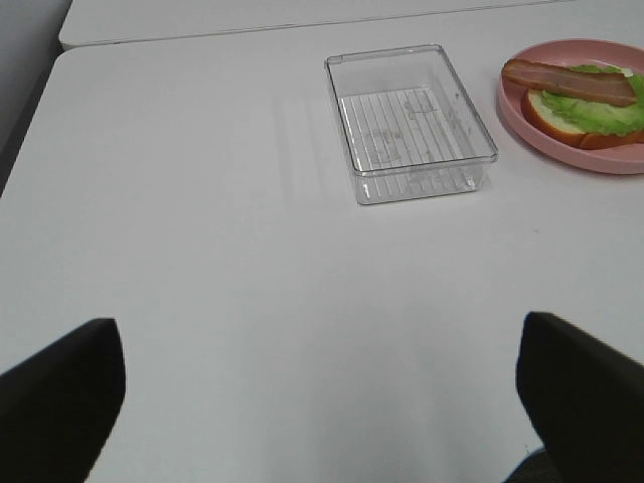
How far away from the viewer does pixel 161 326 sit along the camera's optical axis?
1.306 feet

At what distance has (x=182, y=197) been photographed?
0.488 m

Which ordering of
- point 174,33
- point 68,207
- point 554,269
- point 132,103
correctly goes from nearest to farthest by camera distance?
point 554,269 < point 68,207 < point 132,103 < point 174,33

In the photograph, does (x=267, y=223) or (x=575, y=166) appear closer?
(x=267, y=223)

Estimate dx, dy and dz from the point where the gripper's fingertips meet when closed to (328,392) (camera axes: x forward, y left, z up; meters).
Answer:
(0.238, -0.006, -0.093)

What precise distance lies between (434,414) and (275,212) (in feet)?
0.738

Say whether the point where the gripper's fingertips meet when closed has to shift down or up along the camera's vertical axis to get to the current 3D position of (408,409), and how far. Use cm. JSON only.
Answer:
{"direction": "down", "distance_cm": 10.1}

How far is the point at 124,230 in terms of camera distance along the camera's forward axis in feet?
1.522

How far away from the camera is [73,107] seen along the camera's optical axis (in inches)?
23.14

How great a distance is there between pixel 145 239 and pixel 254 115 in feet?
0.647

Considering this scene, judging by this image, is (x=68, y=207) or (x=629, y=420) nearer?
(x=629, y=420)

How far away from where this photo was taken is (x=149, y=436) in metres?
0.345

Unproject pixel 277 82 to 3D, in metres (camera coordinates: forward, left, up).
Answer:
(0.609, 0.053, 0.168)

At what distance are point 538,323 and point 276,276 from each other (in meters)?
0.327

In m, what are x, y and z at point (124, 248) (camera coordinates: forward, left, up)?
(0.451, 0.177, -0.026)

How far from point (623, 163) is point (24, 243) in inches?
21.94

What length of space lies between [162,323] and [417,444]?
0.699 ft

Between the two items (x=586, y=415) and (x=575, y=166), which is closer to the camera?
(x=586, y=415)

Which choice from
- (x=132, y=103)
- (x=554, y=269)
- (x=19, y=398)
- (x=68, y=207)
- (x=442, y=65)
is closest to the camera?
(x=19, y=398)

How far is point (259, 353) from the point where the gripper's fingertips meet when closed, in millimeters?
273

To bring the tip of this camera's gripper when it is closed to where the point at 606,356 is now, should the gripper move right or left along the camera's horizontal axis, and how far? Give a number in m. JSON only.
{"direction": "right", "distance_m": 0.054}

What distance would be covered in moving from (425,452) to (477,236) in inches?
7.64

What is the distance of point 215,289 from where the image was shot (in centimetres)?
41.9

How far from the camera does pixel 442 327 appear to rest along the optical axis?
390mm

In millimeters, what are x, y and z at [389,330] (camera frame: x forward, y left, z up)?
(389, -55, -87)

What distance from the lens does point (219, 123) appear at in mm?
561

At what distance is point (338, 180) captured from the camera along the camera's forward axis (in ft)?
1.635
